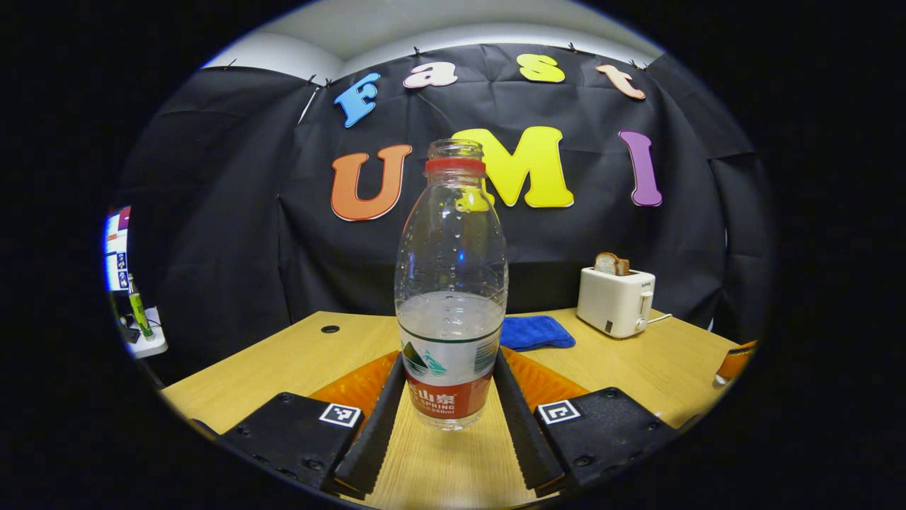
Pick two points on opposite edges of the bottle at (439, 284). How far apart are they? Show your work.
Physical span ≈ 5.3 cm
Edges: (394, 284), (507, 284)
Apparent span = 507 - 394 = 113 px
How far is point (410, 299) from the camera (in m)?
0.099
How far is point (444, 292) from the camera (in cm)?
9.3
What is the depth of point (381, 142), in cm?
62.4
